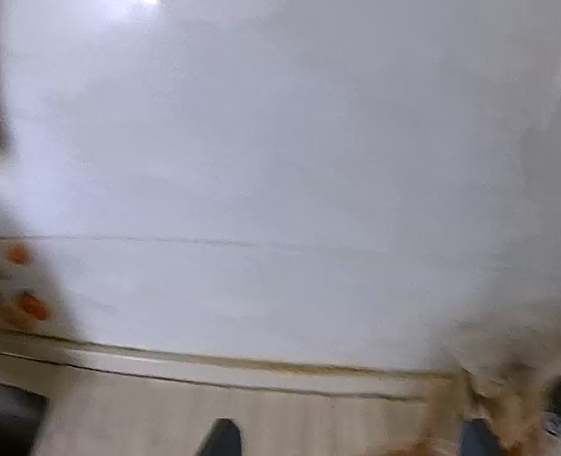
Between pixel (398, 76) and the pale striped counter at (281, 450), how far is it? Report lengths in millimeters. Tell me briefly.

Roughly 414 mm in a straight line.

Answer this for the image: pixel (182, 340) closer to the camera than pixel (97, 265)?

No

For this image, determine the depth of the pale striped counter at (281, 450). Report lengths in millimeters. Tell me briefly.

420 mm, roughly.

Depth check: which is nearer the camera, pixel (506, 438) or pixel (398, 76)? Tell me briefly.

The nearer one is pixel (398, 76).

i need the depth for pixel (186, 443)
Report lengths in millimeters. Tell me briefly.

The depth is 427 mm.

